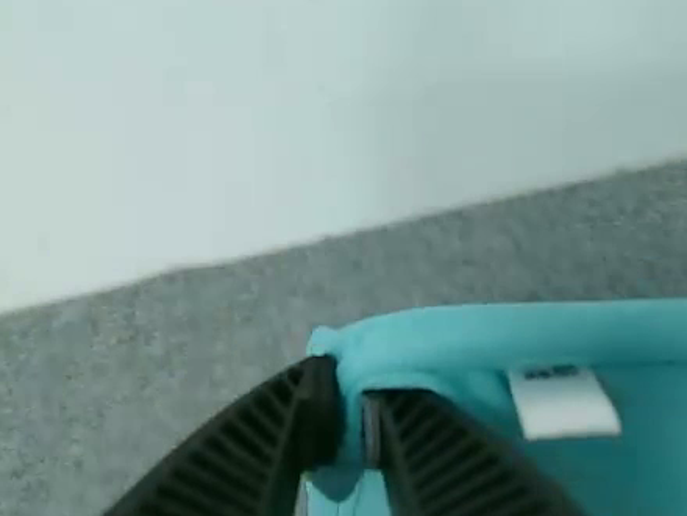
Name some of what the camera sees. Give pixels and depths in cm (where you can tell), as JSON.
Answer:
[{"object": "pale wall", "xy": [356, 36], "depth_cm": 39.1}, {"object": "teal shirt", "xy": [637, 430]}]

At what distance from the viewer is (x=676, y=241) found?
0.444 metres

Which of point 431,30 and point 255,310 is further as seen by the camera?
point 255,310

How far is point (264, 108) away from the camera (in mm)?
417

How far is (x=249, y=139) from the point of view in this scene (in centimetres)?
43.3

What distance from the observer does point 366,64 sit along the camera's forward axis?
40.6 centimetres

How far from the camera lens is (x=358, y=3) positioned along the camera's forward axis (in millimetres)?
377

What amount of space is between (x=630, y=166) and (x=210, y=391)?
0.323 metres

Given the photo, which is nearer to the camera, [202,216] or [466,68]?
[466,68]

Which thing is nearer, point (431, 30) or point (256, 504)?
point (256, 504)

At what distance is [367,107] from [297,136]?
0.154ft

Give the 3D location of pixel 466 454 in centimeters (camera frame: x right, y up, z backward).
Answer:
(1.8, -2.9, -10.2)

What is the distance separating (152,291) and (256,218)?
8.8cm

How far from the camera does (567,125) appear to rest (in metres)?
0.458

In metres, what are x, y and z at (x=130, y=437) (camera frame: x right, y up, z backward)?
(-0.125, -0.105, -0.425)

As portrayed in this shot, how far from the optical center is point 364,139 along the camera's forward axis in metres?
0.446

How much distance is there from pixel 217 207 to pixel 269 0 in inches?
5.82

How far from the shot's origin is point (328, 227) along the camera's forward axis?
49.3cm
